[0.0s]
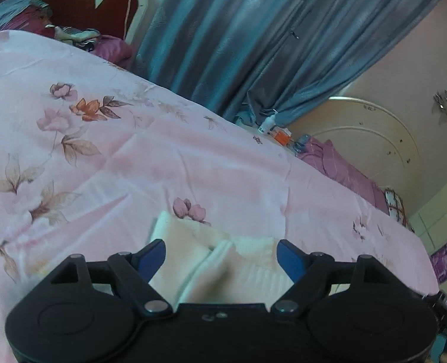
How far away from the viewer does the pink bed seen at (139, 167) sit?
0.235m
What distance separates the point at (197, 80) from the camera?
1.333m
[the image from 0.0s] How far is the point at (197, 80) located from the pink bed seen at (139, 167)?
1.278m
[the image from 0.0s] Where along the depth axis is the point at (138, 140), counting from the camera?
0.257m
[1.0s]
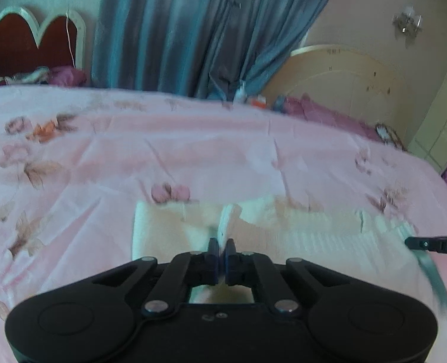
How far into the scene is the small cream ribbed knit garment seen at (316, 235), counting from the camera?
0.210m
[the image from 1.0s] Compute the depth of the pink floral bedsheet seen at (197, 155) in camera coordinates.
0.259m
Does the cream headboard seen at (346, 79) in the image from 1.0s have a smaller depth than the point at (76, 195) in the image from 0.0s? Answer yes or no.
no
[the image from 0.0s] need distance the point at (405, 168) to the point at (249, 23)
1.833m
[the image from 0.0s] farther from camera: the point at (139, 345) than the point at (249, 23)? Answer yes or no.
no
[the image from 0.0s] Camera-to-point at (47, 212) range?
0.151m
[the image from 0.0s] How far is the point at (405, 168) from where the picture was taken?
1.554m
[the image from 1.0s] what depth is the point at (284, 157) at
0.313m
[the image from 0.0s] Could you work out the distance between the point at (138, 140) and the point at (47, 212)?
0.142m
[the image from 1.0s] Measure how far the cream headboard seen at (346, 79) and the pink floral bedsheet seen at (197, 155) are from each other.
1.695m
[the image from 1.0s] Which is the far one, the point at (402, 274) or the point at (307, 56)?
the point at (307, 56)
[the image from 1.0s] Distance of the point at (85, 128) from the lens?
0.234m
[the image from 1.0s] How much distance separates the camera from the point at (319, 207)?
0.254m
